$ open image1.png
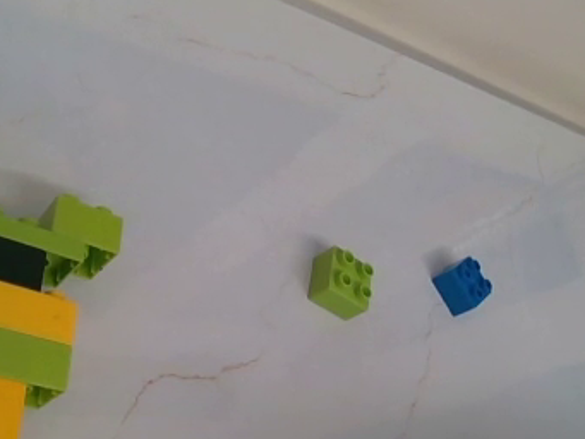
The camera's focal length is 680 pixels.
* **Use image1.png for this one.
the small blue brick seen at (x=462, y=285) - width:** 3.5 cm
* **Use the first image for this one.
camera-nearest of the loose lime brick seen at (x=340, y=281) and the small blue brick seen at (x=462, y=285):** the loose lime brick
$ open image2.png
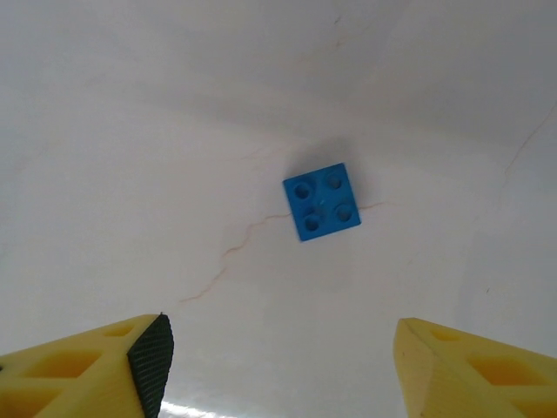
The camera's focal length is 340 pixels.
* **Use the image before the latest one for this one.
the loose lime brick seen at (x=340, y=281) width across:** 3.5 cm
